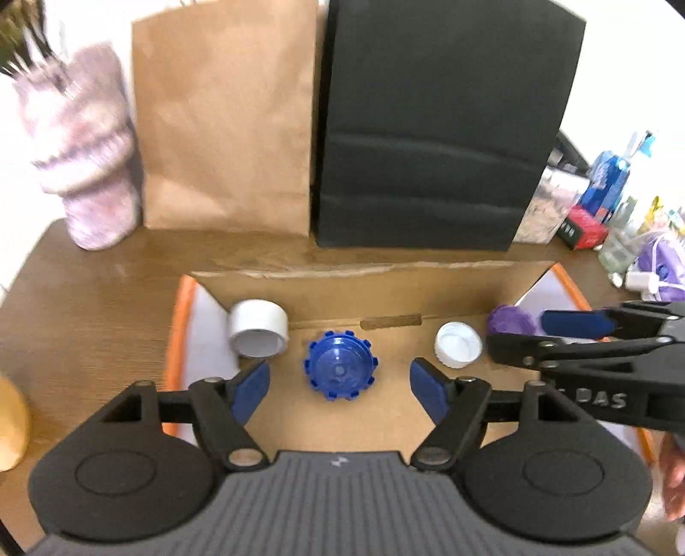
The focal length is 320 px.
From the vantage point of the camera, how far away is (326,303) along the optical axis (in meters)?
0.27

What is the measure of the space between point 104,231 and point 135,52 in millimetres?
217

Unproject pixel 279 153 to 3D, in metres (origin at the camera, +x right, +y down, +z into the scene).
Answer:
(-0.064, -0.137, 0.306)

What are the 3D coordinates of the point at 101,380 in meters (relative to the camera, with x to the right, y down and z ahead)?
(-0.207, 0.082, 0.210)

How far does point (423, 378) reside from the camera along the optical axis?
0.405ft

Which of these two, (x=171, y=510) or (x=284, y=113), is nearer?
(x=171, y=510)

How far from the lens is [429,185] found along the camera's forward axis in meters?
0.32

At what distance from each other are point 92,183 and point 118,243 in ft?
0.29

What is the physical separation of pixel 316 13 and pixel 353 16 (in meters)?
0.05

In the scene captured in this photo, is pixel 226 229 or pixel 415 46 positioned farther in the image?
pixel 226 229

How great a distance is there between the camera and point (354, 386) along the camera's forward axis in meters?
0.23

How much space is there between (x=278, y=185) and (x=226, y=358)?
195 millimetres

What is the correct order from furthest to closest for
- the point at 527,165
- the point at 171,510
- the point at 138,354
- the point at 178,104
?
the point at 527,165 > the point at 178,104 > the point at 138,354 > the point at 171,510

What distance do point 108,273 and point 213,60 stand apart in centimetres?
25.3

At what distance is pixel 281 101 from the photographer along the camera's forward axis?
0.27 m

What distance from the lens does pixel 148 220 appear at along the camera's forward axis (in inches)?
13.54

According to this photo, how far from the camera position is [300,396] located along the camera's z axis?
0.23 meters

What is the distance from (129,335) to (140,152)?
22.3cm

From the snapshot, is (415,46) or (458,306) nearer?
(415,46)

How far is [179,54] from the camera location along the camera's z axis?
23.0cm

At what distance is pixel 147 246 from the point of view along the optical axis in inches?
12.70

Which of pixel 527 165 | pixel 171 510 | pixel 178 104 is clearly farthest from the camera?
pixel 527 165

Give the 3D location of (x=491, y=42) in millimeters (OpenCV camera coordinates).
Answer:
(138, -225, 206)
